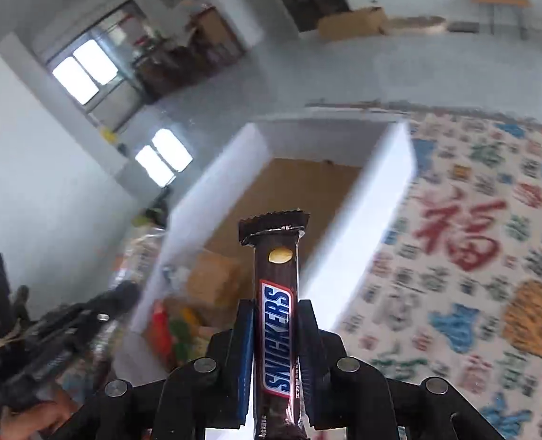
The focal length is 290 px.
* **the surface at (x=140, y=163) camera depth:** 282cm
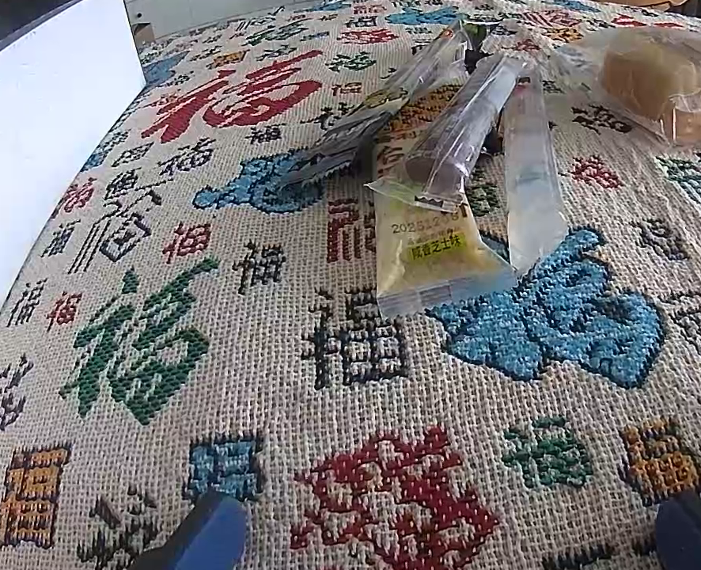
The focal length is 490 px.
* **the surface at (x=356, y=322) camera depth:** 15cm
